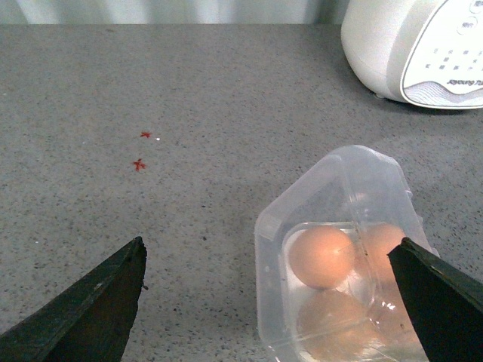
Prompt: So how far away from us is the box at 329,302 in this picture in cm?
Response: 17 cm

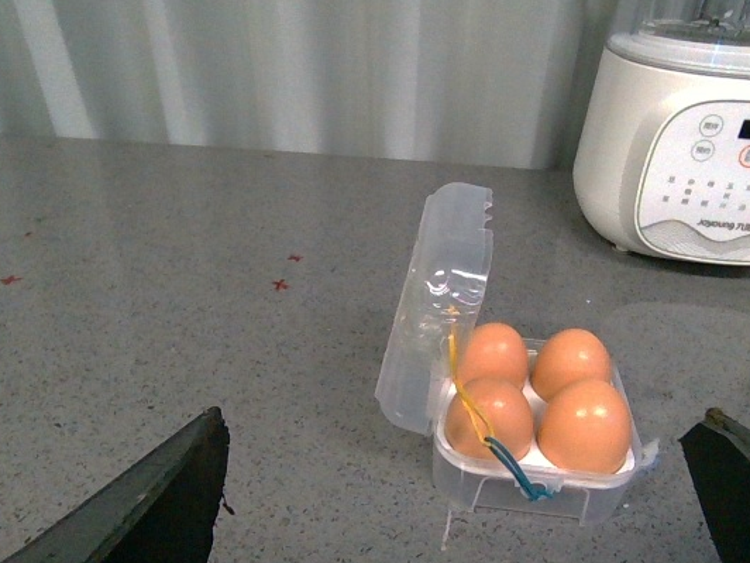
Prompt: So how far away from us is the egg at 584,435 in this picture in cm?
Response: 26 cm

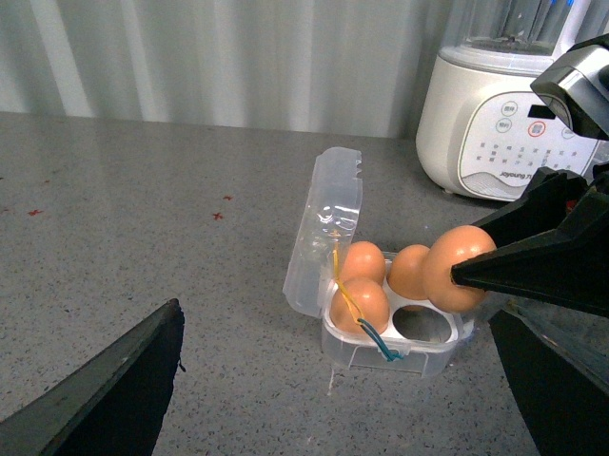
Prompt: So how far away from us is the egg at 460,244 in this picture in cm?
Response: 22 cm

